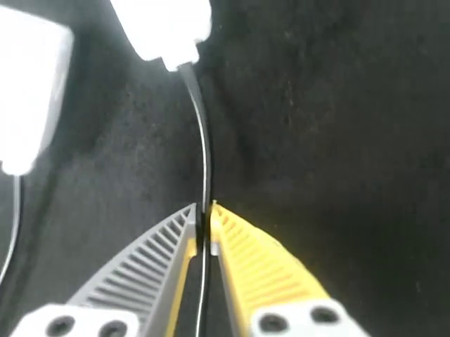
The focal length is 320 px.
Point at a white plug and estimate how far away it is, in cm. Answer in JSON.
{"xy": [36, 45], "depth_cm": 9.8}
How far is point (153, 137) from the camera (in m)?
0.13
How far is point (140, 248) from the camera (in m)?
0.10
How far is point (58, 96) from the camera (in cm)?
11.1
